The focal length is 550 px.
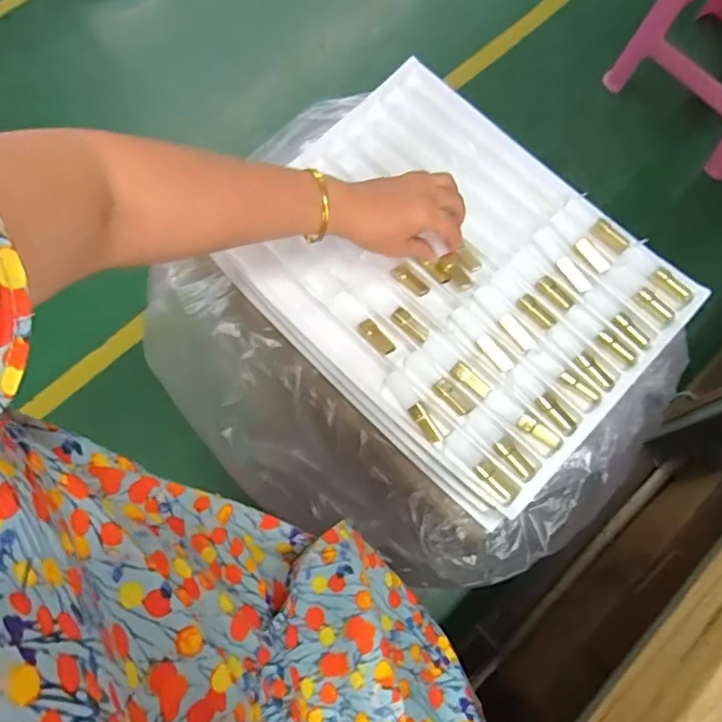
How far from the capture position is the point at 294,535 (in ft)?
1.284

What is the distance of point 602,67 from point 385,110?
947 millimetres

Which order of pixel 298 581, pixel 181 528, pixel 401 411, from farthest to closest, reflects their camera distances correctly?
pixel 401 411
pixel 298 581
pixel 181 528

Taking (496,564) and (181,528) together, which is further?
(496,564)

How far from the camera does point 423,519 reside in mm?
519

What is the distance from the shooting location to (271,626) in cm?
33.8

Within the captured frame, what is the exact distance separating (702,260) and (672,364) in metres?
0.630

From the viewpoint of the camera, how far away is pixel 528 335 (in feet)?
1.718

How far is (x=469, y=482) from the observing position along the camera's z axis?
488 millimetres

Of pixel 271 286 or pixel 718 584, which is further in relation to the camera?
pixel 271 286

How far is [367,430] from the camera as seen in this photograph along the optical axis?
0.551 m

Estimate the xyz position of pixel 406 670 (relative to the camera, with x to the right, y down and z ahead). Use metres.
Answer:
(0.033, 0.220, 0.390)

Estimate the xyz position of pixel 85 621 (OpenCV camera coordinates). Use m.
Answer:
(-0.099, 0.094, 0.197)

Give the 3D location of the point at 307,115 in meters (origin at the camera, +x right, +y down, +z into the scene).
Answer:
(-0.067, -0.308, 0.691)

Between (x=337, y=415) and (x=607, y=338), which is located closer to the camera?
(x=607, y=338)

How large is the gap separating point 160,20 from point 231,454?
137.1 centimetres

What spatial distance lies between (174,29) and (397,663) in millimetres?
1633

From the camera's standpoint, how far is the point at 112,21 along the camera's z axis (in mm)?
1407

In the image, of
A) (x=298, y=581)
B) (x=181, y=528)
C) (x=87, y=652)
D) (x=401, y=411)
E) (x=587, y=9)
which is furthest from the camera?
(x=587, y=9)

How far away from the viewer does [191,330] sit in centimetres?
62.7

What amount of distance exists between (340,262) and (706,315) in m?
0.803

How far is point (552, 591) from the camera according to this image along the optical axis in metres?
0.806

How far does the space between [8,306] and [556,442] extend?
1.456 ft
